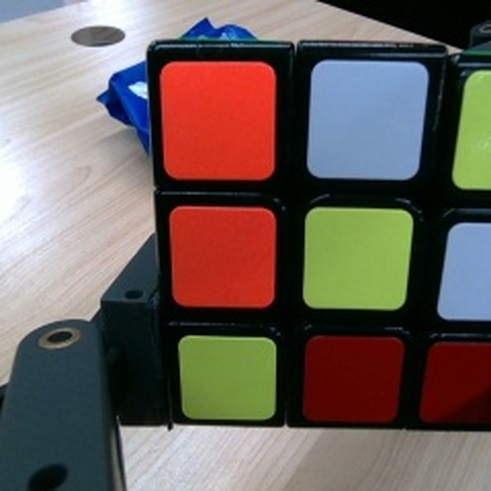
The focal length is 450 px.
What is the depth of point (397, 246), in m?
0.07
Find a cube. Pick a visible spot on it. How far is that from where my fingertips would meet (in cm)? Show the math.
Where the fingertips would meet: at (323, 253), depth ≈ 11.2 cm
Cube: at (356, 240), depth ≈ 6.8 cm
Ahead = object depth - fingertip depth = 6.8 - 11.2 = -4.4 cm
Right of the fingertips ≈ 0.1 cm
Down from the fingertips ≈ -0.3 cm
Straight-line distance = sqrt(ahead^2 + right^2 + down^2) = sqrt((-4.4)^2 + 0.1^2 + (-0.3)^2) = 4.4 cm
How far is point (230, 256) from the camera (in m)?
0.07
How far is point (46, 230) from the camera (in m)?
0.24
